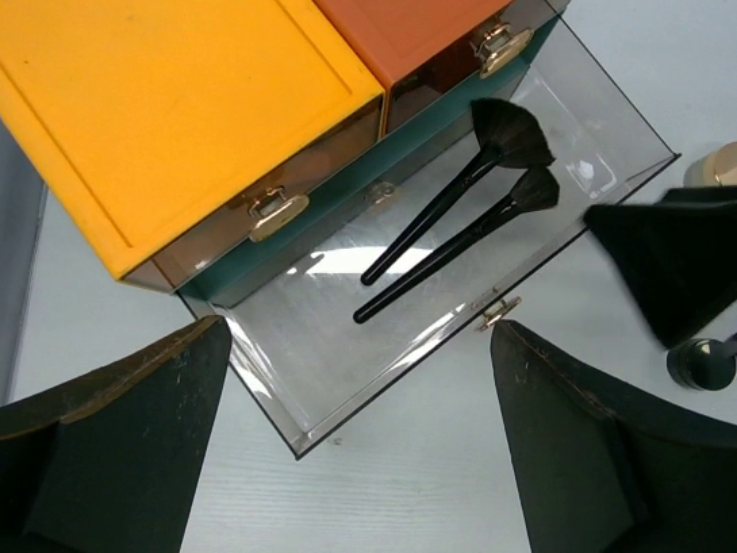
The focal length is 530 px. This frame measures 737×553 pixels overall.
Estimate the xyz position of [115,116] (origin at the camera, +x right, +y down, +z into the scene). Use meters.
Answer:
(-0.126, -0.080, 0.263)

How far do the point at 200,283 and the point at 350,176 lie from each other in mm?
139

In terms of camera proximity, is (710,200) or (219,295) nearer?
(710,200)

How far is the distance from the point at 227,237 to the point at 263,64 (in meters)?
0.10

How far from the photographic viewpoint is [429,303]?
485 mm

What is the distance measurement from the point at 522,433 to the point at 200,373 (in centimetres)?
7.7

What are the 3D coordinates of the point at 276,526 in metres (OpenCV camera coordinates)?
(-0.079, 0.215, 0.457)

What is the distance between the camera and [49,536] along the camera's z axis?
7.2 centimetres

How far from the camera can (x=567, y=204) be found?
500 millimetres

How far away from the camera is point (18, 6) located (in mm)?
270

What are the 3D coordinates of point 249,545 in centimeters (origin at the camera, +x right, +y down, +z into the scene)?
(-10.1, 23.0, 45.4)

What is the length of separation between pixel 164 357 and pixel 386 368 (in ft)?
1.24

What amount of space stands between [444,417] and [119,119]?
0.35 m

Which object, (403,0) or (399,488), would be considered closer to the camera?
(403,0)

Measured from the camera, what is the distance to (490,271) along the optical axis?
490mm

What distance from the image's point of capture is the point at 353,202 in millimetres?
455

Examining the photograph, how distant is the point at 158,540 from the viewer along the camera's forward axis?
10.6 cm

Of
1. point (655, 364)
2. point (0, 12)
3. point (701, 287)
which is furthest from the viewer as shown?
point (655, 364)

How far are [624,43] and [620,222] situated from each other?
38.8cm

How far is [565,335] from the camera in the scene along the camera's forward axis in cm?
48.3

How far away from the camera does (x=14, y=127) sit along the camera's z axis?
260 millimetres

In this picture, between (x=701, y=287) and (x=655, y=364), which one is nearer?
(x=701, y=287)

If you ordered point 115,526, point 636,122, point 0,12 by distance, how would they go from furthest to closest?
point 636,122, point 0,12, point 115,526
